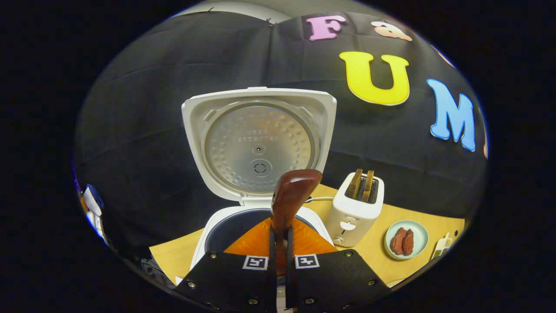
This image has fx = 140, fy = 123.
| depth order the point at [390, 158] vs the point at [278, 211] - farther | The point at [390, 158]. |
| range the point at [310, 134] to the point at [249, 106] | 9.7 cm. |
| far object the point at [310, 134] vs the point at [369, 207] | The point at [369, 207]. |
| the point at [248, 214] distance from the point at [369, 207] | 25.6 cm. |
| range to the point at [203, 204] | 85.4 cm. |
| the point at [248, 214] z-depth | 24.8 cm. |
